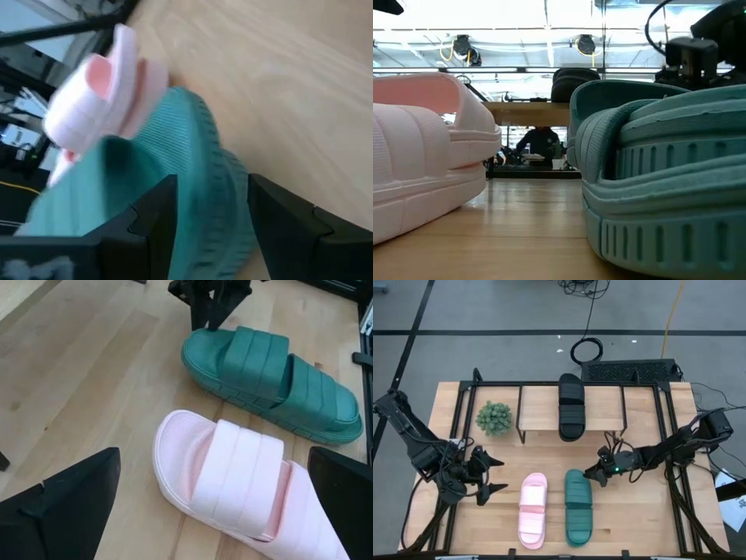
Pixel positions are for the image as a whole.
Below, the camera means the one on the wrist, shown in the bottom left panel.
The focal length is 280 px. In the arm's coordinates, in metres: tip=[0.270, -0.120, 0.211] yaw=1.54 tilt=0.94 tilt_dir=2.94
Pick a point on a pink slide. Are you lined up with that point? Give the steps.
Pink slide: pixel (246, 475)
Spot straight below the gripper: (153, 543)
Offset right in the image ≈ 0.072 m
Offset up in the image ≈ 0.048 m
Image right, in the arm's axes = (cos(yaw), sin(yaw)) = (cos(1.54), sin(1.54)) = (0.031, 1.000)
Image up, in the arm's axes = (-sin(yaw), cos(yaw)) = (-1.000, 0.031)
Move = offset right × image right + offset up × image up = 0.072 × (0.031, 1.000) + 0.048 × (-1.000, 0.031) = (-0.046, 0.073) m
Goal = tip + move = (0.270, -0.120) + (-0.046, 0.073) = (0.224, -0.047) m
Distance to move = √((-0.046)² + 0.073²) = 0.086 m
Lined up (within 0.02 m)? 0.086 ≥ 0.02, so no
